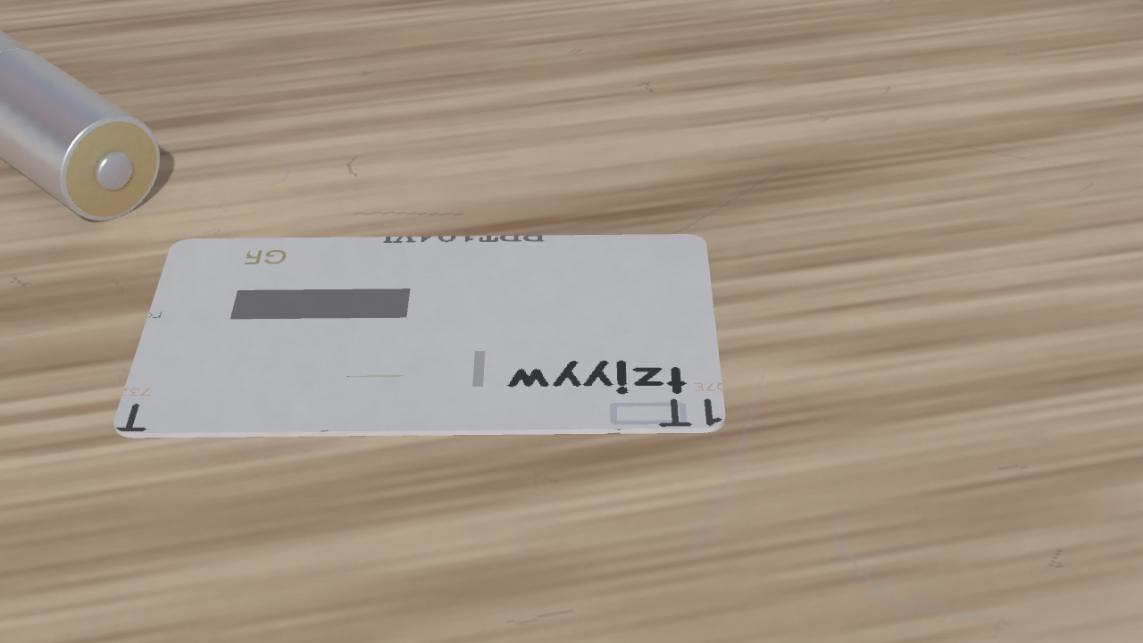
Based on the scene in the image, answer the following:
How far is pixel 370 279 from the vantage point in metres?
0.321

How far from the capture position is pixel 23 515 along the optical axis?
0.272 meters

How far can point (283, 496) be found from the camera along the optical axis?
0.903ft

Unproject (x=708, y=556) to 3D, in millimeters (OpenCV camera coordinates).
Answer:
(18, 30, 264)

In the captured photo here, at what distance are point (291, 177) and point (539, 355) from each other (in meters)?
0.072

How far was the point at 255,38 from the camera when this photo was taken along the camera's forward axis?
15.71 inches

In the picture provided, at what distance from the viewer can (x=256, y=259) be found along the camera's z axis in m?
0.326

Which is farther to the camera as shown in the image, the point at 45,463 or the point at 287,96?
the point at 287,96

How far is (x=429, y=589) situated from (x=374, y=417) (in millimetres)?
38

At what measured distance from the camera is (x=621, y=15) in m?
0.406

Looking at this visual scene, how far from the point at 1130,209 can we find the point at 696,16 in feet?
0.341

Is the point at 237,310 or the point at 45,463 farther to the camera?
the point at 237,310

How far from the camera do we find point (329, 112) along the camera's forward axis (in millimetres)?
372

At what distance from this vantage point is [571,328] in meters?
0.308

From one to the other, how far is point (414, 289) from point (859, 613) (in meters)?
0.097

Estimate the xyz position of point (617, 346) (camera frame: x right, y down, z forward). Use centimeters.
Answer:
(0.7, 0.4, 30.4)

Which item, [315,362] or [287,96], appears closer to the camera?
[315,362]
